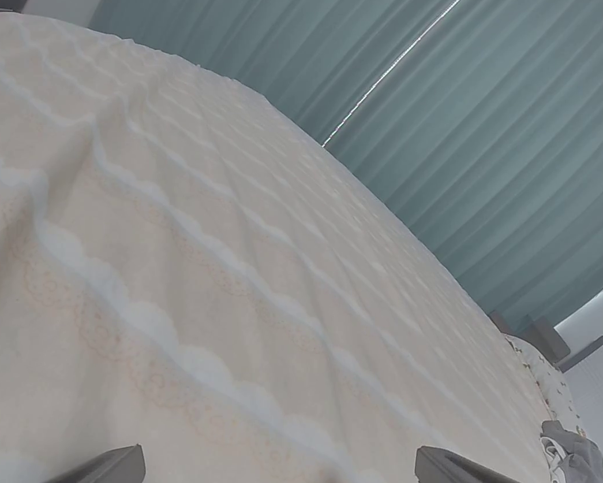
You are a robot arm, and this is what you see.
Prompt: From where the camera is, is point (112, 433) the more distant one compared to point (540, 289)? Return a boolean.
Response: False

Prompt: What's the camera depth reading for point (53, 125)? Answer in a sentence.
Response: In this image, the depth of point (53, 125) is roughly 164 millimeters.

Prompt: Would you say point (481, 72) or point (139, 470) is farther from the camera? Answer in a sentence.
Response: Of point (481, 72) and point (139, 470), the more distant from the viewpoint is point (481, 72).

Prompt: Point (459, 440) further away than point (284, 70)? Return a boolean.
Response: False

